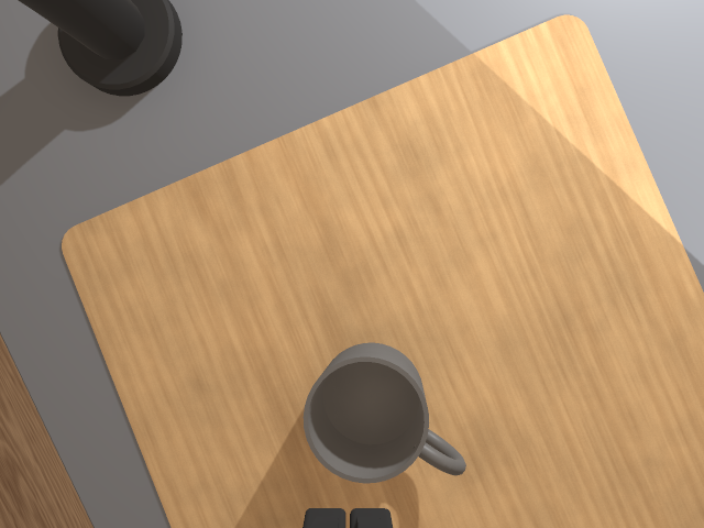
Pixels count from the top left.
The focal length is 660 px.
### Tell me: point (x=17, y=143) or point (x=315, y=415), which is nearer the camera?
point (x=315, y=415)

### Tell me: point (x=24, y=503) or point (x=469, y=424), which is nearer the camera?
point (x=469, y=424)

### Tell me how far it is between the mug at pixel (x=373, y=417) and point (x=17, y=143). A rough figure will do.
0.35 metres

### What is the Euclidean distance between point (x=660, y=205) and point (x=492, y=306)? A rough figure will do.
0.14 metres

